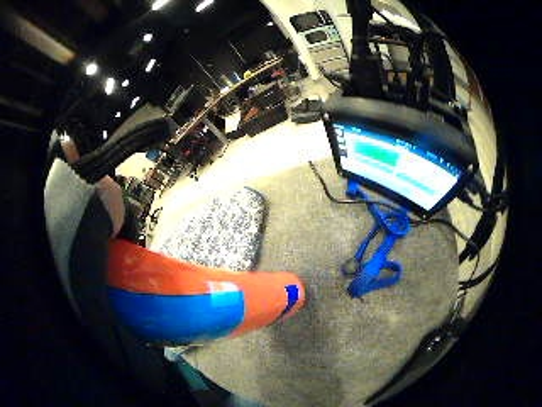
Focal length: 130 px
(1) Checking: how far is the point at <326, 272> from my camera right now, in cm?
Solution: 11.5 cm
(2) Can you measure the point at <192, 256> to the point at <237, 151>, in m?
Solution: 1.807 m
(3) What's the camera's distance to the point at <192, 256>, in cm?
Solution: 18.8 cm
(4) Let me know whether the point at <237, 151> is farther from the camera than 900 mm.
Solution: Yes
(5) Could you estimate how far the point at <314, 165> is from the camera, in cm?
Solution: 18.8 cm
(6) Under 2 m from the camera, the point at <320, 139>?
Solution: Yes
